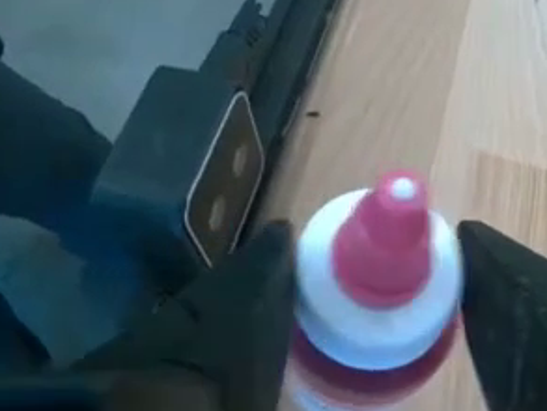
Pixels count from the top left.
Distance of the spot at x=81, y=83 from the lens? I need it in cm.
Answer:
127.5 centimetres
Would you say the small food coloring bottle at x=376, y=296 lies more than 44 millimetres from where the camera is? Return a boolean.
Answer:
true
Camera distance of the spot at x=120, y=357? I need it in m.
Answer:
0.063 metres
